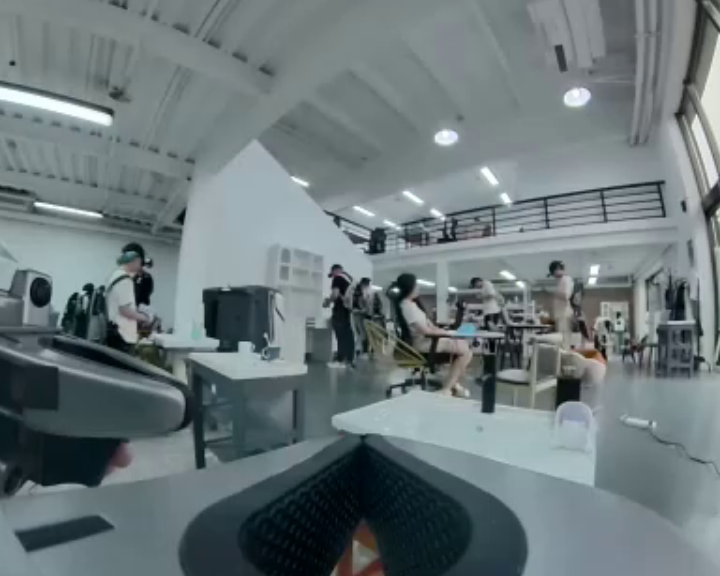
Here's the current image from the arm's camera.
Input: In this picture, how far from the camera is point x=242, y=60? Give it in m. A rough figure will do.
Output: About 1.77 m
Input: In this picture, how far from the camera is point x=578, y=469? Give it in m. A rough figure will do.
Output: About 0.39 m
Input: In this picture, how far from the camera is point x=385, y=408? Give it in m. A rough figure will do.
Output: About 0.83 m
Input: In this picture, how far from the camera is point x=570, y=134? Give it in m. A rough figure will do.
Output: About 4.96 m
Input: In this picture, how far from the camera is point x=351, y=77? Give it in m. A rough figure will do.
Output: About 5.19 m
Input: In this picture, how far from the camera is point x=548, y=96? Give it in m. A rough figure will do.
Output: About 4.56 m
